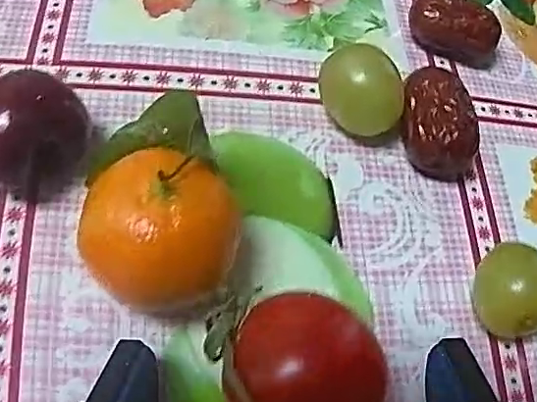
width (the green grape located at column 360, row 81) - 2.2 cm
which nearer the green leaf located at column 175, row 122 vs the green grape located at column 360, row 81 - the green leaf
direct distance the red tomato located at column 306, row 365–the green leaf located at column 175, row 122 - 5.6 cm
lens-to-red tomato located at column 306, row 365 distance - 10.8 cm
